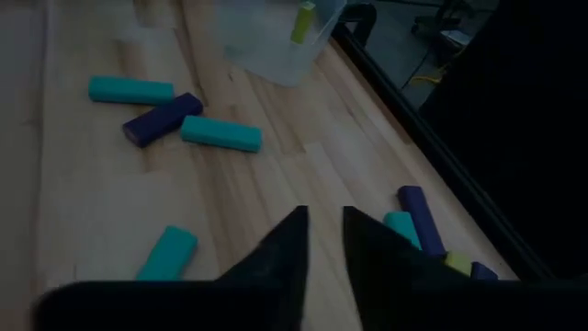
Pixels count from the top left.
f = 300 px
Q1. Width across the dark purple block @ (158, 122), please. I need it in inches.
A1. 1.1 in

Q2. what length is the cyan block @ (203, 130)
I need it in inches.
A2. 3.0 in

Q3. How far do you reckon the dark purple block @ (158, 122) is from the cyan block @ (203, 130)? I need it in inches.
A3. 1.6 in

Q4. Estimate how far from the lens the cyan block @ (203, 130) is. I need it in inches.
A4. 11.2 in

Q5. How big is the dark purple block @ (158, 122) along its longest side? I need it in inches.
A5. 3.1 in

